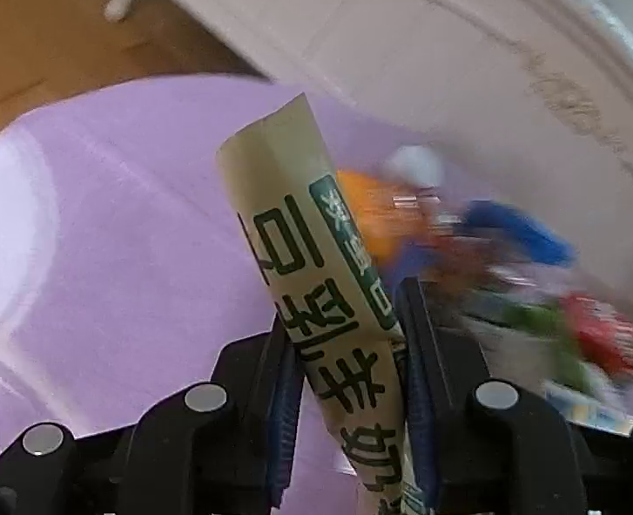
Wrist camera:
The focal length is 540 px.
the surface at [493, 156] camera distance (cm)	108.8
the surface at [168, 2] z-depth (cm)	135.3
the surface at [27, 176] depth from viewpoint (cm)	21.5
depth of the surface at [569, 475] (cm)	6.6
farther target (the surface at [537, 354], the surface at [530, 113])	surface at [530, 113]
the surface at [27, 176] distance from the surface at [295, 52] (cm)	99.4
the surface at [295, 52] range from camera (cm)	111.5
